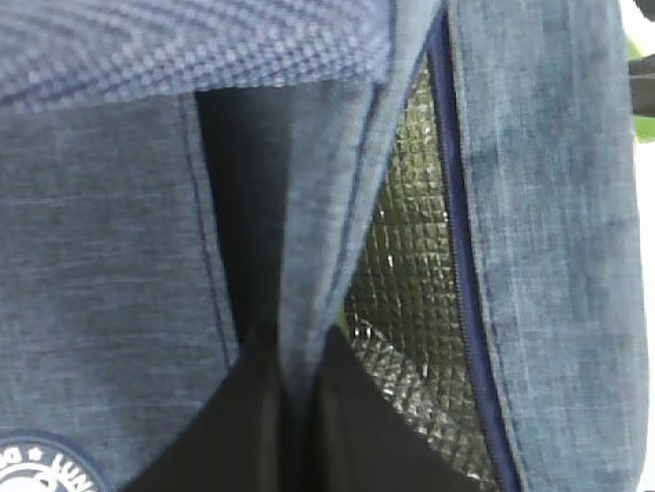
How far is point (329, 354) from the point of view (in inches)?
4.15

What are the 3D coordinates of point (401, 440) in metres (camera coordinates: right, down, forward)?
(0.009, 0.023, 0.083)

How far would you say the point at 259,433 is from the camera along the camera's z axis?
8.3 centimetres

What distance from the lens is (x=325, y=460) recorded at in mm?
84

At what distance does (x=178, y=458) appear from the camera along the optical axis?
0.249 feet

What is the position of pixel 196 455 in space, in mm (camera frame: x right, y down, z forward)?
(-15, 23, 77)

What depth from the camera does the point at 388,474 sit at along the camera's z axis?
75mm

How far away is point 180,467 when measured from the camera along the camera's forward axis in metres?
0.074

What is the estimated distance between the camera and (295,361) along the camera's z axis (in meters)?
0.104

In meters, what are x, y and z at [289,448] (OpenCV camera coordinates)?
(-0.006, 0.029, 0.101)

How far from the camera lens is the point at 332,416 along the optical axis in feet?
0.290

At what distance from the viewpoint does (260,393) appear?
0.092 m
